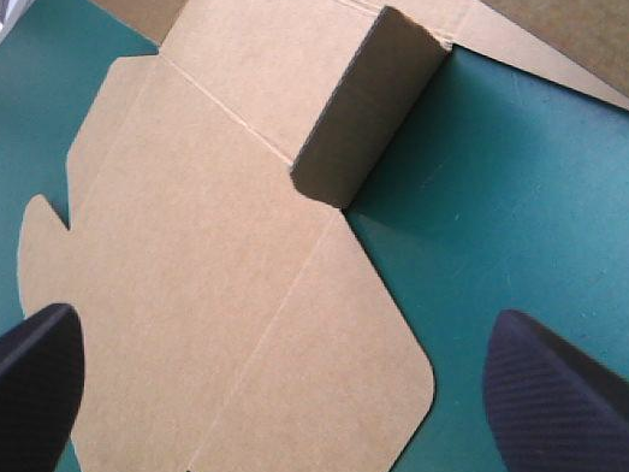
Does the sheet seen at (209,171) lie on the left-hand or right-hand side of the gripper? Format: JSON
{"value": "left"}
What is the depth gap between the gripper fingertips and the sheet seen at (209,171), along the approach direction only? I need it in mm. Format: JSON
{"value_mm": 297}
